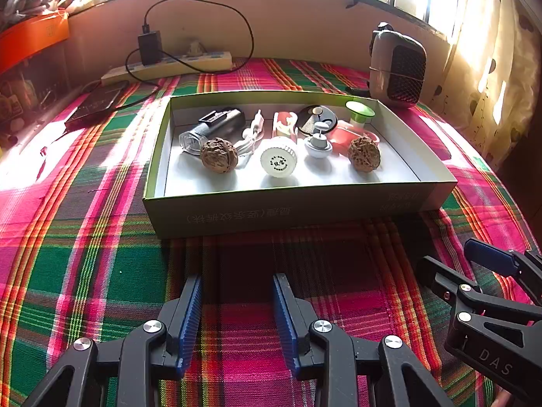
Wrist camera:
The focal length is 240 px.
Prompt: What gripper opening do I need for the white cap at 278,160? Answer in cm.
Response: Somewhere near 2.7 centimeters.

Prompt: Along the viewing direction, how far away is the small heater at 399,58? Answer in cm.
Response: It's roughly 23.9 centimeters from the lens.

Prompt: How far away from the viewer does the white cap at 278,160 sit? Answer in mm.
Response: 170 millimeters or so.

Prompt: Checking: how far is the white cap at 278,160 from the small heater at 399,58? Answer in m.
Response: Roughly 0.306 meters in a straight line.

